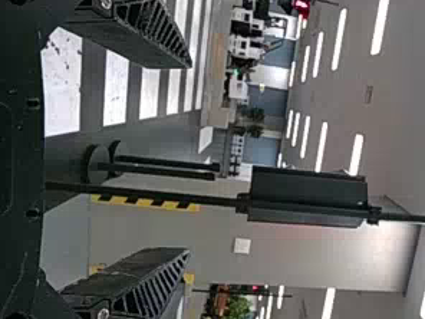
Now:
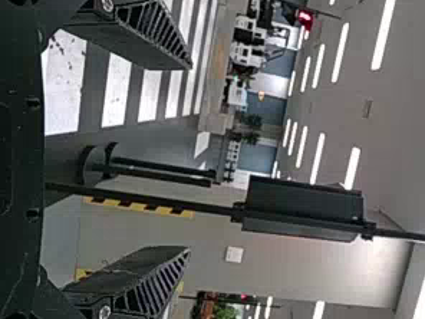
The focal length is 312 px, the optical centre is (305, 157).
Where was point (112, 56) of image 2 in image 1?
[110, 55]
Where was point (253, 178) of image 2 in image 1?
[256, 169]
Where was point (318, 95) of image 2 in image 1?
[319, 84]
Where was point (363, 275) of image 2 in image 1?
[371, 260]
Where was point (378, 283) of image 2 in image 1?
[386, 268]
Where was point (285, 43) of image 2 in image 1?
[283, 33]
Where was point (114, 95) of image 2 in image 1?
[113, 93]
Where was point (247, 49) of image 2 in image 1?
[245, 41]
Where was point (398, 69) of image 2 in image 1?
[398, 52]
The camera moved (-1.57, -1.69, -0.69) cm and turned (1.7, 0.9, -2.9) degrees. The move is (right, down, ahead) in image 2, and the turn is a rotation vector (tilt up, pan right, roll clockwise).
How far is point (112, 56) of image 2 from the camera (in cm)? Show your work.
In image 1: (110, 55)
Lens distortion: small
Without the rotation = (110, 55) rotated by (-1.7, -0.9, 2.9) degrees = (110, 54)
Parallax in x = 110 - 112 = -2 px, too small to triangulate
Estimated depth ≈ 224.3 cm
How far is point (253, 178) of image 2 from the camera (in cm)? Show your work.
In image 1: (256, 169)
Lens distortion: small
Without the rotation = (256, 169) rotated by (-1.7, -0.9, 2.9) degrees = (250, 176)
Parallax in x = 250 - 253 = -3 px, too small to triangulate
Estimated depth ≈ 174.1 cm
